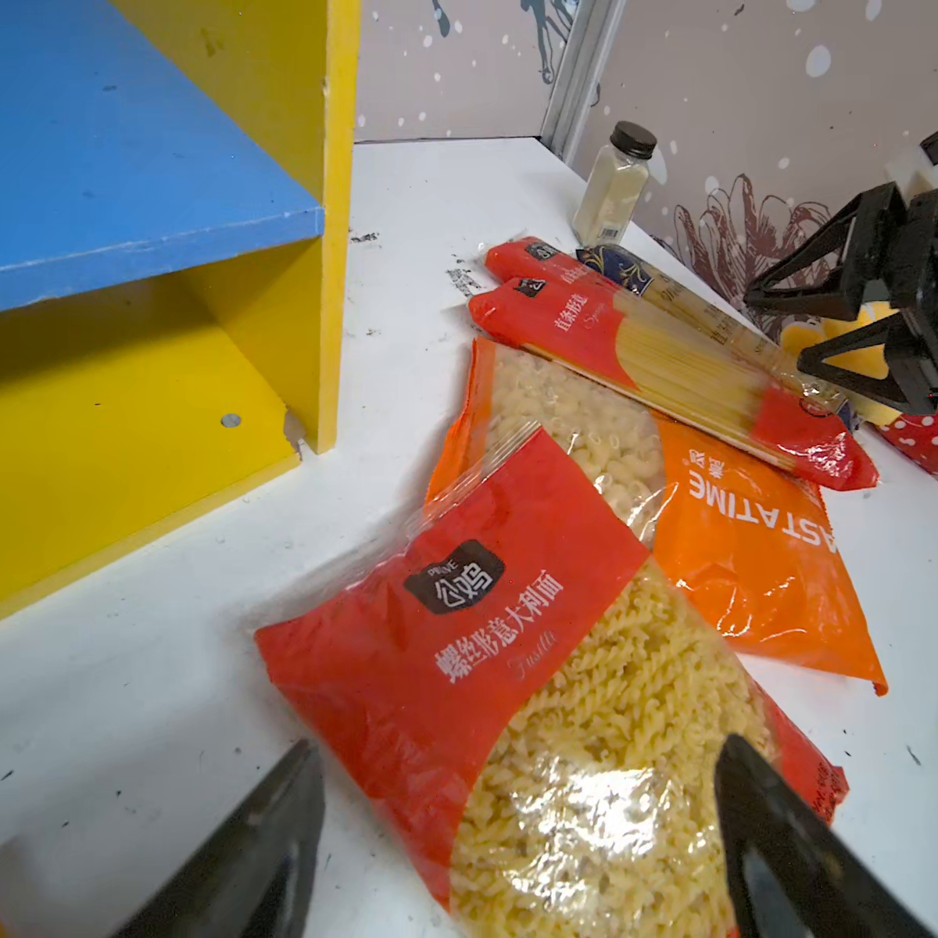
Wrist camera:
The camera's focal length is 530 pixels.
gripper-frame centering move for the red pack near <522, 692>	0.2 cm right; 8.3 cm down.
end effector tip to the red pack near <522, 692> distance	11.8 cm.
